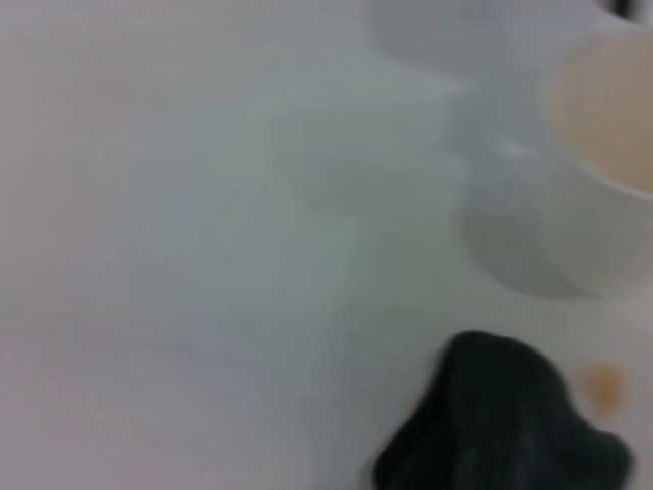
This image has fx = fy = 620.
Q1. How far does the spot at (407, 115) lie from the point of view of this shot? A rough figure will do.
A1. 31 centimeters.

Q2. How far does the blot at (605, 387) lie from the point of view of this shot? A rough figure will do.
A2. 23 centimeters.

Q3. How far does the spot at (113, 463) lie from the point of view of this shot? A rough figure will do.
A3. 24 centimeters.

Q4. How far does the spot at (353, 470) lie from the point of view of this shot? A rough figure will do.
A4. 23 centimeters.

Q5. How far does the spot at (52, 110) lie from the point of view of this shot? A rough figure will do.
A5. 33 centimeters.

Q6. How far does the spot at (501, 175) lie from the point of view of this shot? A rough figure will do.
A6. 28 centimeters.

